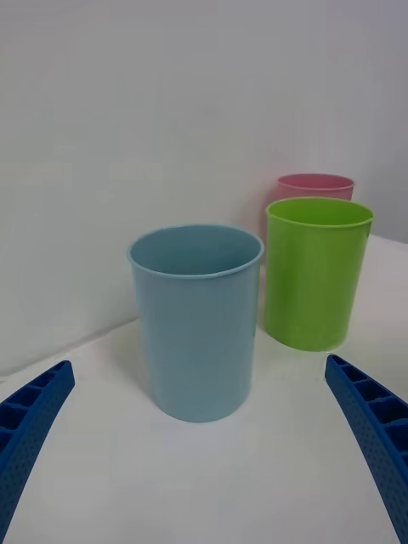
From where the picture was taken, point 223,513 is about 34.4 centimetres away.
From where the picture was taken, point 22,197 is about 47.1 centimetres away.
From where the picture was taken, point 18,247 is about 49.0 centimetres away.
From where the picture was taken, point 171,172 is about 60.7 centimetres away.
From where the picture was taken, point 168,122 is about 57.0 centimetres away.
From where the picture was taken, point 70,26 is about 43.8 centimetres away.
